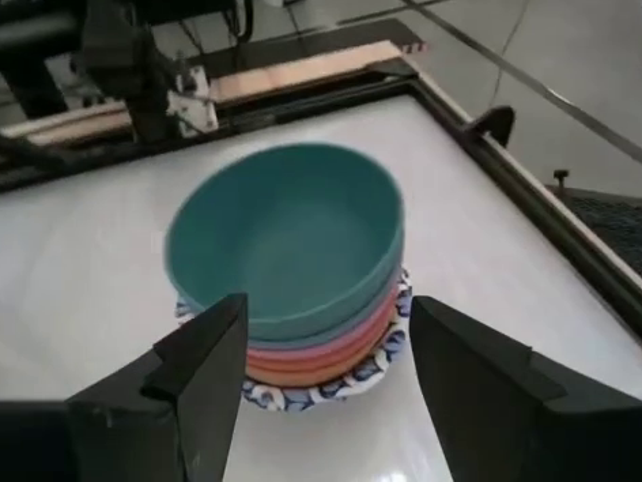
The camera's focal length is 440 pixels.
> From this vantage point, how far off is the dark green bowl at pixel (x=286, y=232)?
Approximately 34.5 centimetres
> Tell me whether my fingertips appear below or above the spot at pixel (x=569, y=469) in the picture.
Above
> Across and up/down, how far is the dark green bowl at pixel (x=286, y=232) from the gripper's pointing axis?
Left 1.0 centimetres, then down 6.0 centimetres
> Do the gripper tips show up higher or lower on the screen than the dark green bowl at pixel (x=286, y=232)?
Lower
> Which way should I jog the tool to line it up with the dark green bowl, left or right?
Left
